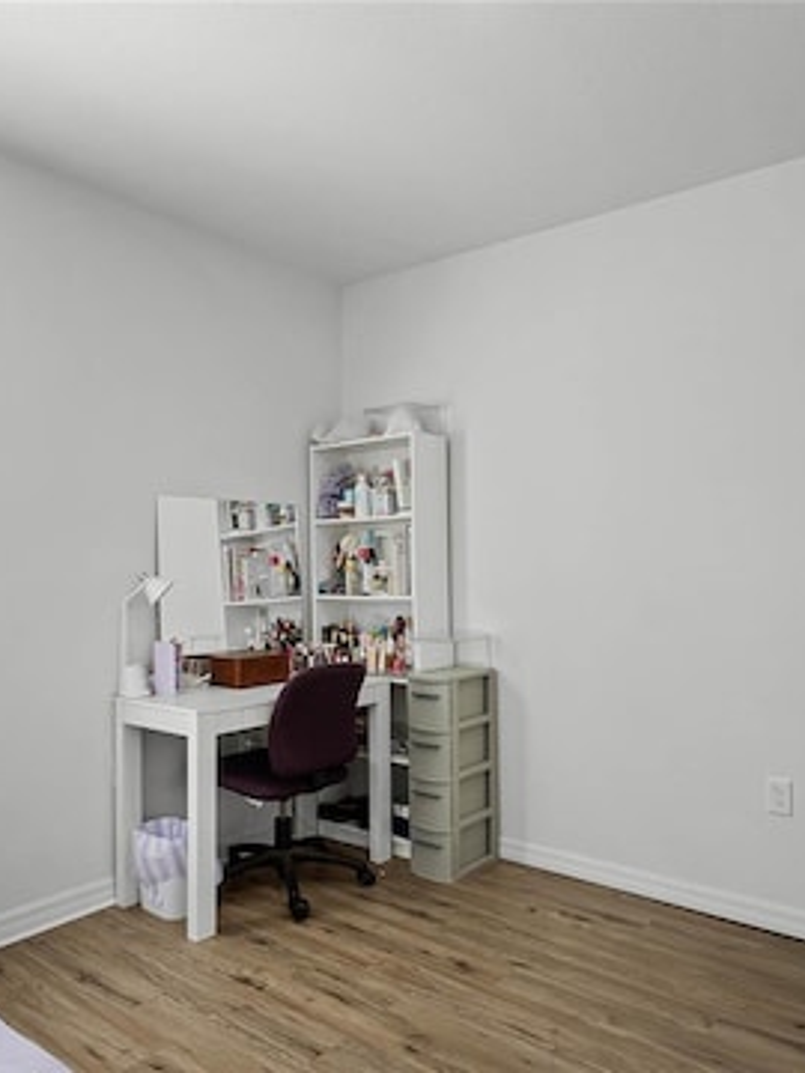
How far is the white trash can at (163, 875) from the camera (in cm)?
306.2
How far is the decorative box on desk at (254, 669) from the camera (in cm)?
339.6
